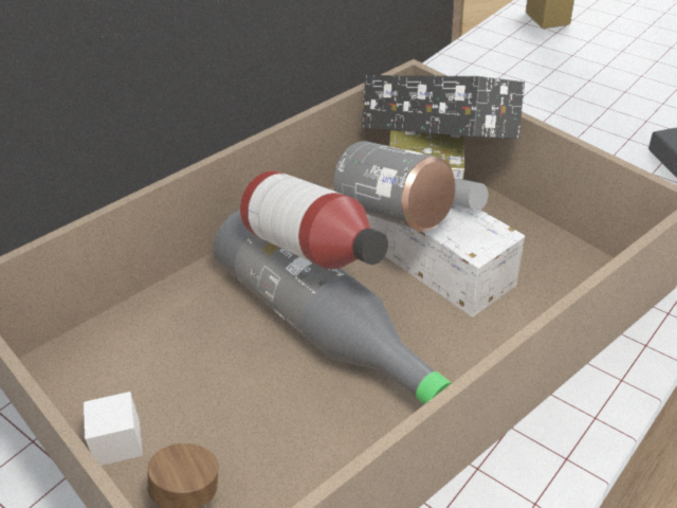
Q: the depth at the bottle at (x=310, y=221)?
a) 36.7 cm b) 18.8 cm c) 71.6 cm d) 9.6 cm
A: c
Q: What is the depth value of the cylinder at (x=182, y=476)?
a) 35.3 cm b) 65.8 cm
A: b
Q: Which of the two, pixel (x=39, y=305) or the cube at (x=112, y=429), is further from the camera?
a) pixel (x=39, y=305) b) the cube at (x=112, y=429)
A: a
Q: Find the real distance, not the image one, between the cylinder at (x=182, y=476) and the cube at (x=112, y=429).
a) 3.9 cm b) 40.4 cm c) 18.5 cm d) 8.5 cm
A: d
